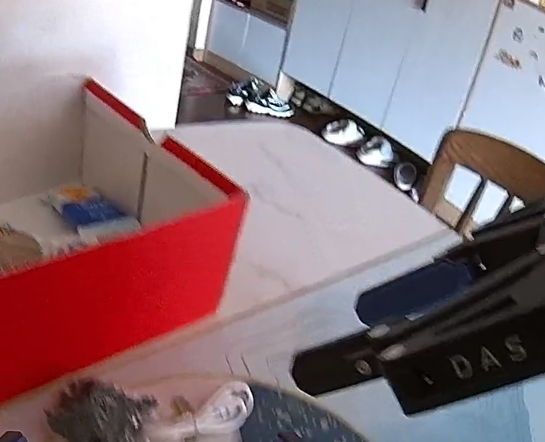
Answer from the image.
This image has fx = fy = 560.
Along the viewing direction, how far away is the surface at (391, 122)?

243 cm

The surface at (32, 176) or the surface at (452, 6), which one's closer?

The surface at (32, 176)

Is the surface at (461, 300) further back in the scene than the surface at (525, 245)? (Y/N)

N

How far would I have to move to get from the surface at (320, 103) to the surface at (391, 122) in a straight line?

50 cm

